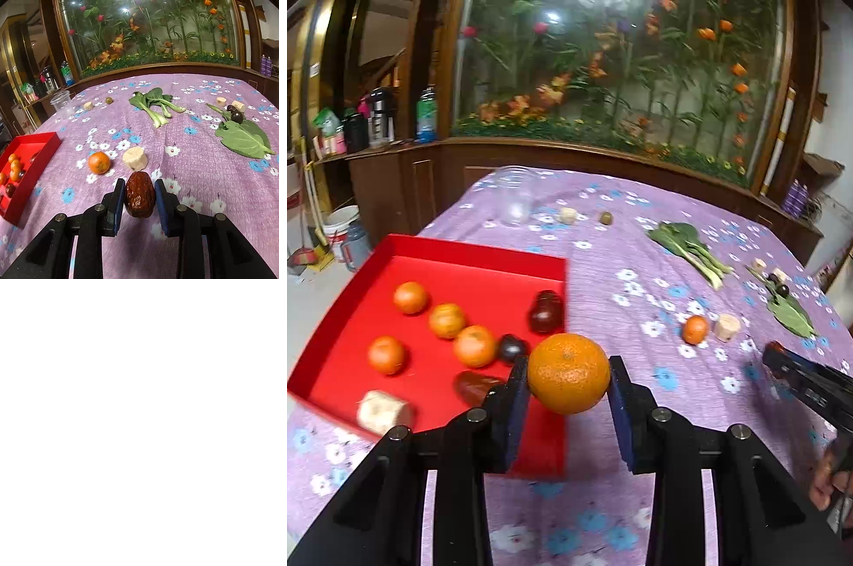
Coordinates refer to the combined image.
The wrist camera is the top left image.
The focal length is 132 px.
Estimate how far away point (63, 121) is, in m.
0.40
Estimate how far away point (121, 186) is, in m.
0.11
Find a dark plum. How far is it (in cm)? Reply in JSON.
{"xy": [237, 117], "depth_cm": 21.0}
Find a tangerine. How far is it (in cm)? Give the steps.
Location: (99, 162)
Opposite edges: (94, 153), (104, 173)
Apparent size = sqrt((104 - 94)^2 + (173 - 153)^2) = 22 px
True size ≈ 3.3 cm
Distance = focal length * true size / apparent size = 132 * 3.3 / 22 = 19.8 cm
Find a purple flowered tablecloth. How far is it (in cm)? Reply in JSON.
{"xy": [194, 171], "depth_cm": 16.7}
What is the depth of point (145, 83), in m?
0.51
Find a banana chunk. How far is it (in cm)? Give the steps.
Location: (135, 161)
Opposite edges: (125, 164), (145, 154)
Apparent size = sqrt((145 - 125)^2 + (164 - 154)^2) = 22 px
True size ≈ 3.1 cm
Distance = focal length * true size / apparent size = 132 * 3.1 / 22 = 18.6 cm
